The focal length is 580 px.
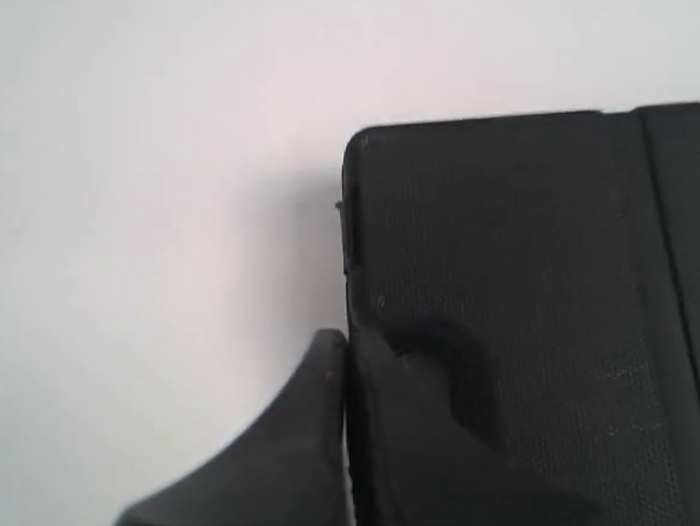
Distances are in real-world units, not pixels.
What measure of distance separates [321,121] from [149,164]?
0.090m

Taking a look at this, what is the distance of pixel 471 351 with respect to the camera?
0.201m

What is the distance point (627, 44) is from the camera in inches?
11.58

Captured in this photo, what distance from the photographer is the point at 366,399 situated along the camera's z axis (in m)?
0.090

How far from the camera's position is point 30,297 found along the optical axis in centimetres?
27.9

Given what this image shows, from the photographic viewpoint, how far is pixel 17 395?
0.268 meters

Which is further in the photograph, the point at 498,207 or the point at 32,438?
the point at 32,438

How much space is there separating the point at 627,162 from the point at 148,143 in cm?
22.2

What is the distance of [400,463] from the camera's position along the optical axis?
0.227ft

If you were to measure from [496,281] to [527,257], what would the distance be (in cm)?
1.4

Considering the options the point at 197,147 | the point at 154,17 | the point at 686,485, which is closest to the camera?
the point at 686,485

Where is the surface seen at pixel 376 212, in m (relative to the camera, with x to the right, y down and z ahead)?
(0.010, -0.019, 0.215)

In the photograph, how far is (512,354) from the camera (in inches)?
7.86

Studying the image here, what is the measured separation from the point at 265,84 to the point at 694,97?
0.212 meters

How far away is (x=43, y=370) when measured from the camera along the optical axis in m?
0.270

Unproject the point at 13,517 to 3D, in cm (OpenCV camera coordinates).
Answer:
(-14.4, 10.9, 25.5)

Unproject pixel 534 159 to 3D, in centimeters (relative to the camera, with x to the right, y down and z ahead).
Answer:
(6.9, -3.9, 21.8)

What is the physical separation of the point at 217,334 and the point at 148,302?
3.7cm

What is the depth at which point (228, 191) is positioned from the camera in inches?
11.31

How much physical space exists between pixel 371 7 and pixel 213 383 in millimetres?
209

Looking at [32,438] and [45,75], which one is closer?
[32,438]

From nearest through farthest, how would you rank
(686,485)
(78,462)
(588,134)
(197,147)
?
1. (686,485)
2. (588,134)
3. (78,462)
4. (197,147)

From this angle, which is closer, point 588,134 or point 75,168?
point 588,134
